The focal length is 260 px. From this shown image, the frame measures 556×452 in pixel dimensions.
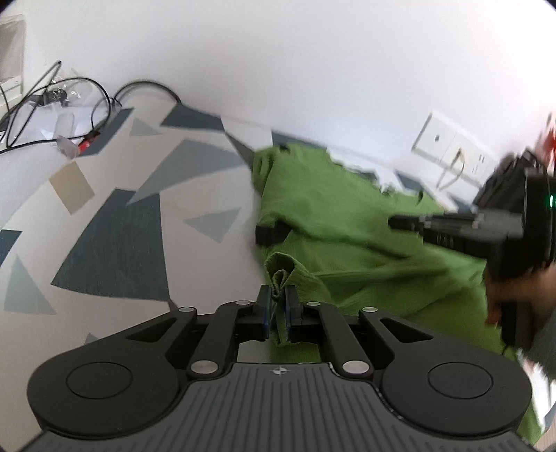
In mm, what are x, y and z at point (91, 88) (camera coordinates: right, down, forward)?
(-358, -272, 346)

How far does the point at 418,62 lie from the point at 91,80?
0.62 meters

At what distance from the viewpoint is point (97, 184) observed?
0.780 ft

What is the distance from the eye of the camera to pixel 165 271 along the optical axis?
0.19 meters

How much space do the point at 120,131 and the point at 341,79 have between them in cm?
37.1

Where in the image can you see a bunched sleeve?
(283, 275)

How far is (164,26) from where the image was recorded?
30.3cm

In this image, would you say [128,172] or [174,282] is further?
[128,172]

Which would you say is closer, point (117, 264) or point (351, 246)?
point (117, 264)

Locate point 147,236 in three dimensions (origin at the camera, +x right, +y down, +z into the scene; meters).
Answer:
(-0.116, 0.005, 0.212)

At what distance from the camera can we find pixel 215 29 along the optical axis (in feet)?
1.05

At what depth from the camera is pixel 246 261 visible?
0.738 feet

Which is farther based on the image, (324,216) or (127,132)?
(127,132)

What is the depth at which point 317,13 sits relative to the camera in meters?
0.31

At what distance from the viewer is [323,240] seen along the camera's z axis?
0.26 meters

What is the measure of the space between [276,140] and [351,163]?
143 mm

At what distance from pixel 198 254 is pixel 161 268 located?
35 mm

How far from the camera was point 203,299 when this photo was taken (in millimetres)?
187
